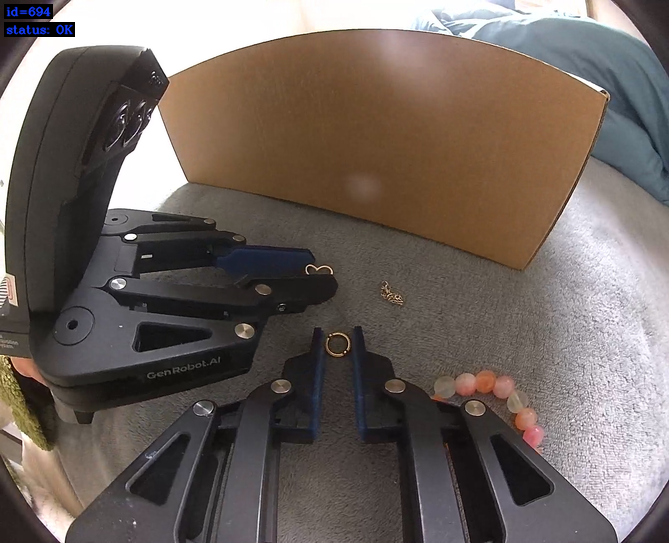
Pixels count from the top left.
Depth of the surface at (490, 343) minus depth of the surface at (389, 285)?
-3.0cm
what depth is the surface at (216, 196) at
18.9cm
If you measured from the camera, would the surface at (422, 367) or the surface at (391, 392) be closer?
the surface at (391, 392)
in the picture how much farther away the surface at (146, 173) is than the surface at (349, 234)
8.2cm
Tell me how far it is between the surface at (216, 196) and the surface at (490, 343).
21.9cm
